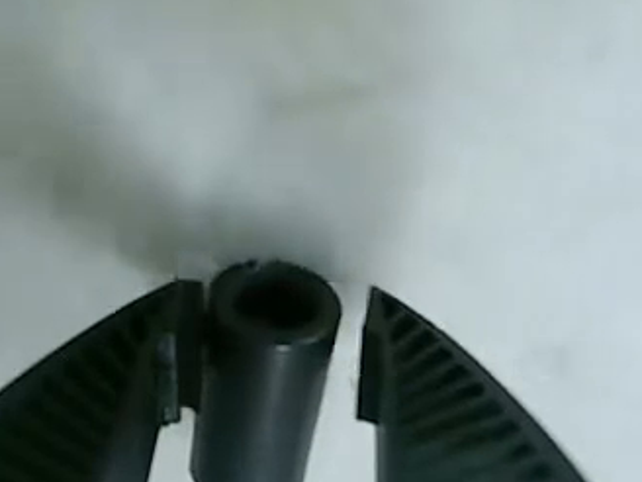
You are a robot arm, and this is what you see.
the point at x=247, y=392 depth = 13.0 cm.
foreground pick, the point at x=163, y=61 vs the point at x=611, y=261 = The point at x=163, y=61.
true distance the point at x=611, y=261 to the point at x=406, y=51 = 5.0 cm.
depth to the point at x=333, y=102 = 12.7 cm.
